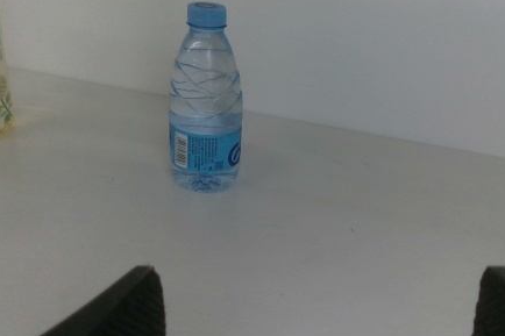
<question>Looking at the image, how far left or right of the fingertips is the bottle at (206, 102)?</question>
<answer>83mm to the left</answer>
<question>How far ahead of the fingertips is the bottle at (206, 102), measured along the gripper's pointing direction?</question>
<answer>329mm</answer>
